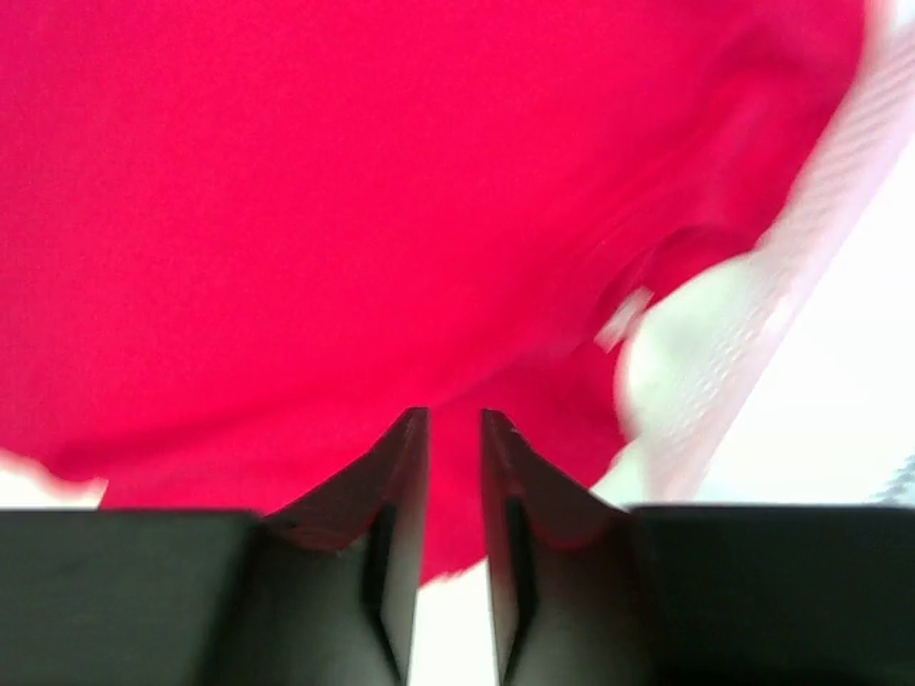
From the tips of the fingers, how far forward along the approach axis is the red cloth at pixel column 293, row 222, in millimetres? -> 162 mm
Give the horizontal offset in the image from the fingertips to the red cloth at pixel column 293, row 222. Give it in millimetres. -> left: 86 mm
